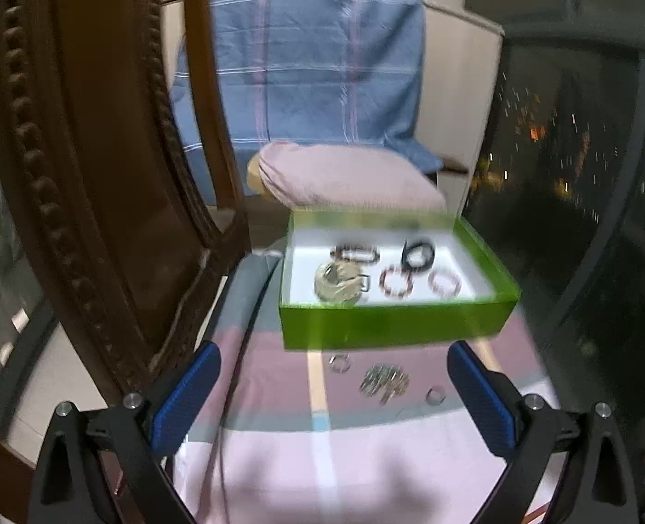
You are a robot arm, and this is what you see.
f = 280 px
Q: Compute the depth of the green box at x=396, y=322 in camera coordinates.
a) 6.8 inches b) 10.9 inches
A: b) 10.9 inches
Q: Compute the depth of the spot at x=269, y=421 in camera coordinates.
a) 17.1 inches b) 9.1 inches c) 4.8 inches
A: b) 9.1 inches
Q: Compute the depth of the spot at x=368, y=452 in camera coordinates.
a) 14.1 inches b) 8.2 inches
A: b) 8.2 inches
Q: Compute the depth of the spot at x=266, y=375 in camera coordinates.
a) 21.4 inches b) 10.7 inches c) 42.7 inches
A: b) 10.7 inches
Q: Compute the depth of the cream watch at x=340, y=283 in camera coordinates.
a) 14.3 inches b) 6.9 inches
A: a) 14.3 inches
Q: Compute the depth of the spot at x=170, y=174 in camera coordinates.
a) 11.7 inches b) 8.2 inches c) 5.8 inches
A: b) 8.2 inches
